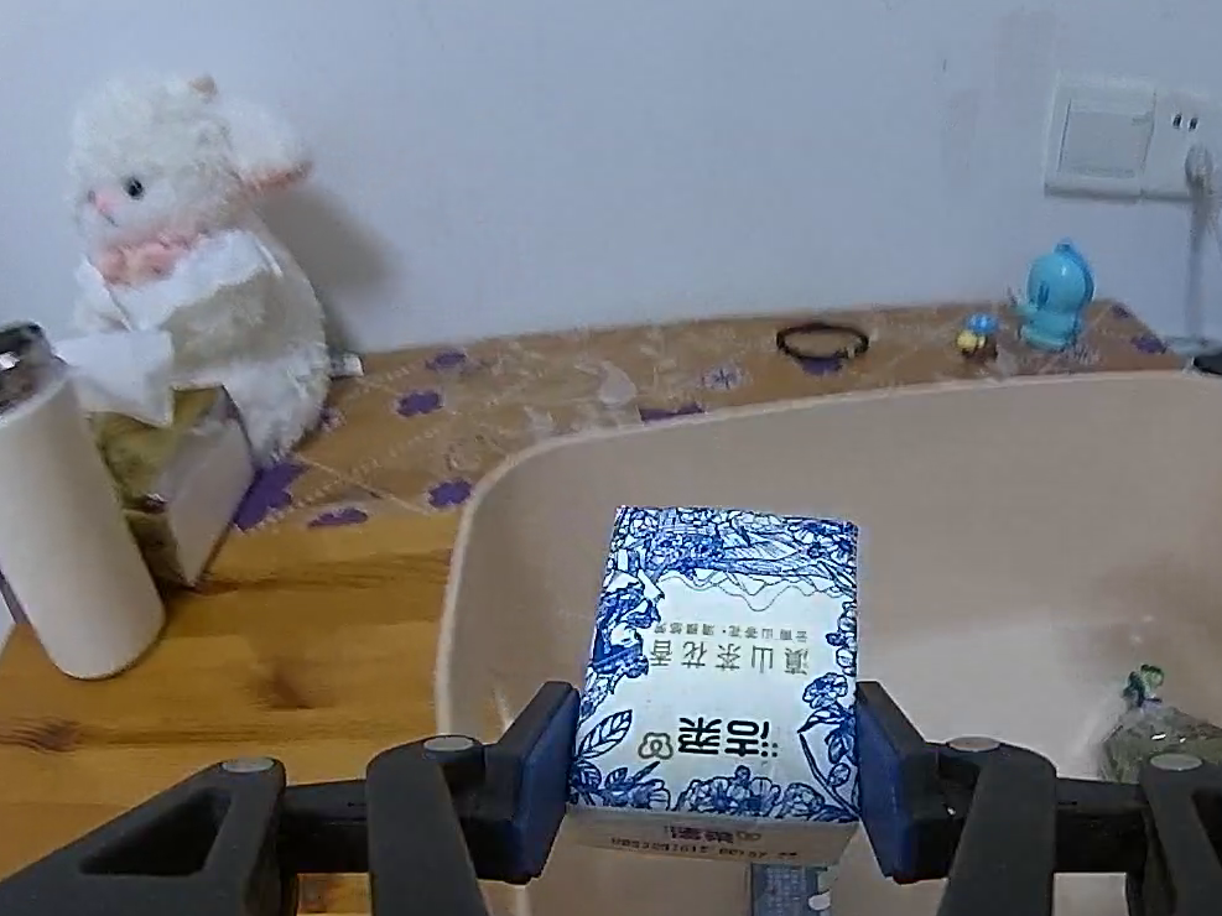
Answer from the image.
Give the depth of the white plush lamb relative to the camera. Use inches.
16.4 inches.

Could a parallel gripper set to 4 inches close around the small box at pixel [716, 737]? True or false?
True.

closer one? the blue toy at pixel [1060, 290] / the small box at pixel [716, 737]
The small box.

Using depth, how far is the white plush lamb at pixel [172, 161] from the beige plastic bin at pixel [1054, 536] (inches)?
18.8 inches.

